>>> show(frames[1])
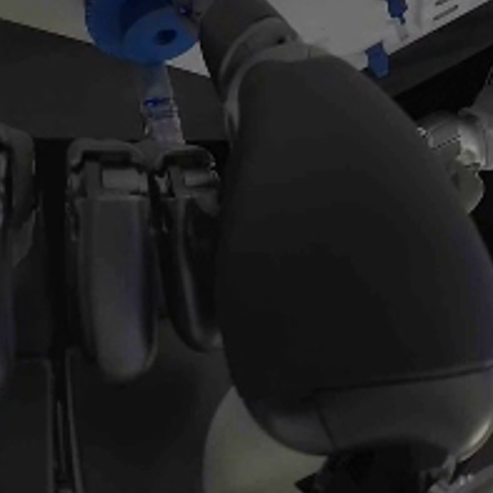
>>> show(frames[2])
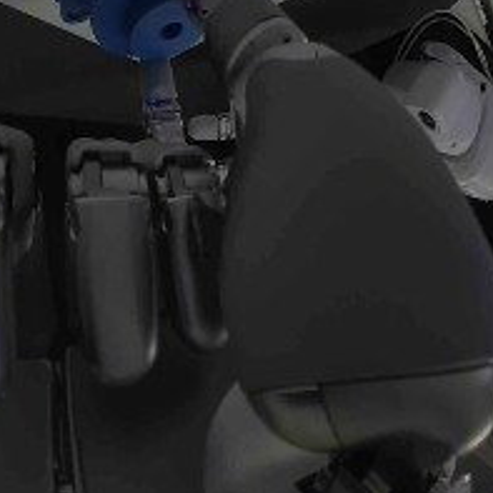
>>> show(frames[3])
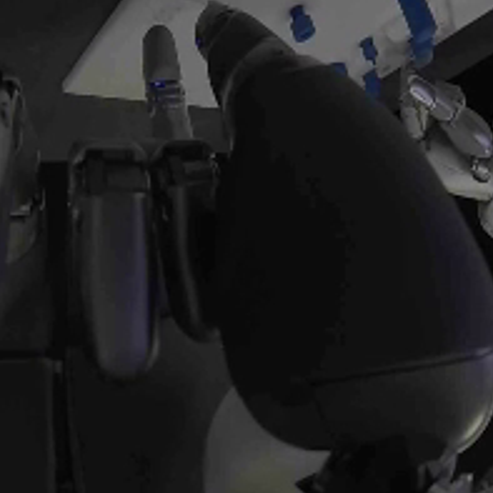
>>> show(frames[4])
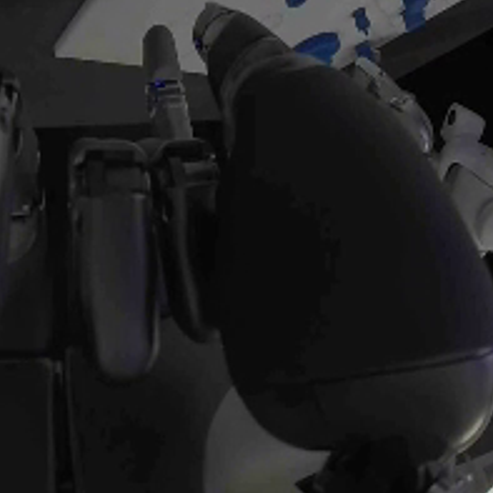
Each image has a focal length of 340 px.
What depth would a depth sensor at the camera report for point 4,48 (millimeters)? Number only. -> 160
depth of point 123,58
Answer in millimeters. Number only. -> 216
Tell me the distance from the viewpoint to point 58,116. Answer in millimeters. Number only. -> 283
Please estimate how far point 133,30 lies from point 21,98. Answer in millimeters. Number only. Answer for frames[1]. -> 117
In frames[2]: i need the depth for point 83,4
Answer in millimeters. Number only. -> 123
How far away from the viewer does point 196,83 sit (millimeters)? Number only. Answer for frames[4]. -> 330
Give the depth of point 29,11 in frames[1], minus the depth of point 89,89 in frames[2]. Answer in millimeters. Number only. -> -169
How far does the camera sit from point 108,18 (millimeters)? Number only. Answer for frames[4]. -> 164
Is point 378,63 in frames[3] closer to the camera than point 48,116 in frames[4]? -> no
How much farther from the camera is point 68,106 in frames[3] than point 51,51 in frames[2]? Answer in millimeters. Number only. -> 34
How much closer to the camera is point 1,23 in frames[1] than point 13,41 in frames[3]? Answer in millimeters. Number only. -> 31
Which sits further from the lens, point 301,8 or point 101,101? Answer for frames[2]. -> point 101,101
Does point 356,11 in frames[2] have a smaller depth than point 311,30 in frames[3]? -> no
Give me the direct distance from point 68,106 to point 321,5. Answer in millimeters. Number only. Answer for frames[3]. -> 191
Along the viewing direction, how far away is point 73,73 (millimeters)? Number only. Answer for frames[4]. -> 221
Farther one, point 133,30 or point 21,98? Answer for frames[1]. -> point 21,98
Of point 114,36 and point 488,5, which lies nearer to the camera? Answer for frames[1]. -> point 114,36
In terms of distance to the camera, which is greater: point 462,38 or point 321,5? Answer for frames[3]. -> point 462,38
